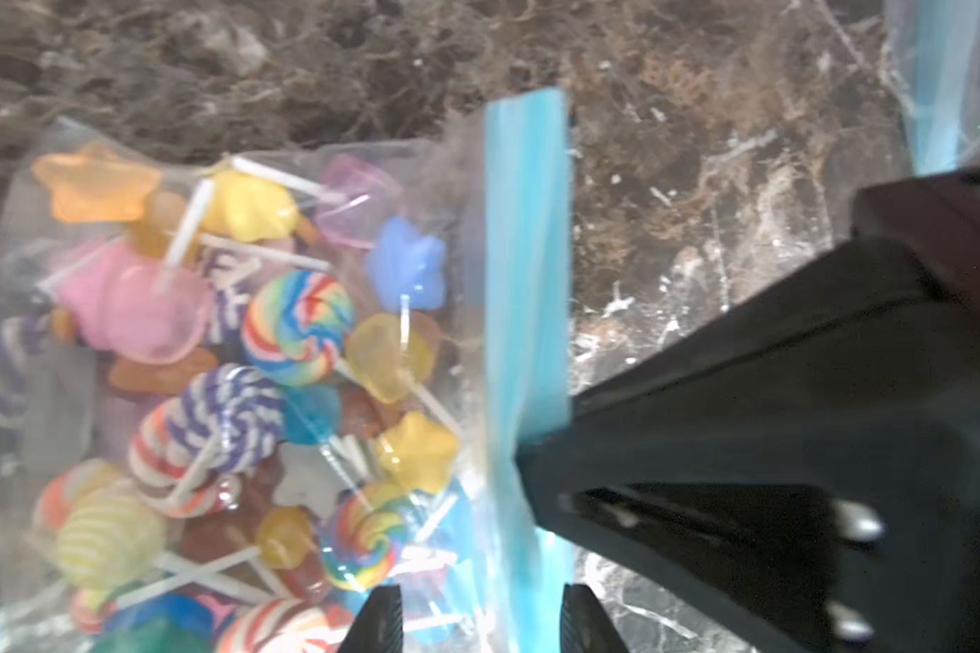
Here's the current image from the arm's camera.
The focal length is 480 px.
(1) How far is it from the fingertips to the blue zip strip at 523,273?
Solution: I estimate 0.064 m.
